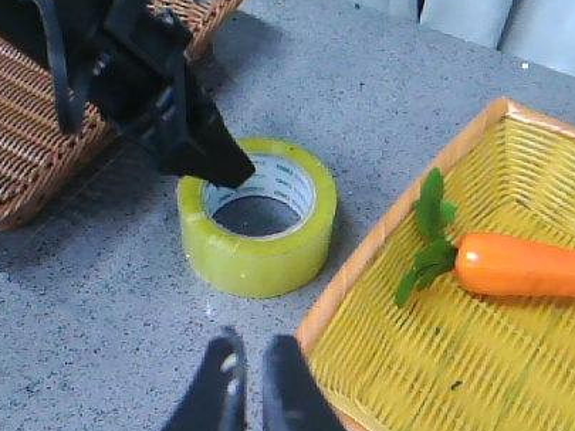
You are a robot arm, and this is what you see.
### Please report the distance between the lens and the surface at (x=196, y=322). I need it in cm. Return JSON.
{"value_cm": 47.1}

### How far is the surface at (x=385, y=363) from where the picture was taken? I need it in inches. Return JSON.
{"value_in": 17.3}

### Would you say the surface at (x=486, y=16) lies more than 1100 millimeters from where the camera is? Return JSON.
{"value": false}

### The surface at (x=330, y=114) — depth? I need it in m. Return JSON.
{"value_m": 0.604}

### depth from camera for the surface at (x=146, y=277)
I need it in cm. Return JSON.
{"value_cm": 49.1}

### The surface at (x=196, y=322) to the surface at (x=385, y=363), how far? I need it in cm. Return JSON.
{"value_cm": 12.8}

